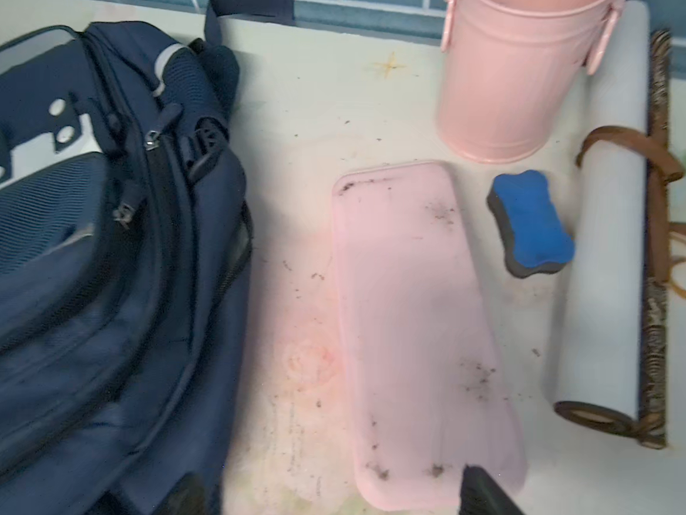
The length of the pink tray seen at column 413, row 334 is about 20 centimeters.
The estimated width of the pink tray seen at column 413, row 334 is 9 centimeters.
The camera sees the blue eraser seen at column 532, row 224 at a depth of 27 centimeters.
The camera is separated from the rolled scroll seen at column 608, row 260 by 24 centimeters.
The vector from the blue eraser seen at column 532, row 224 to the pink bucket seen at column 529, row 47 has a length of 10 centimeters.
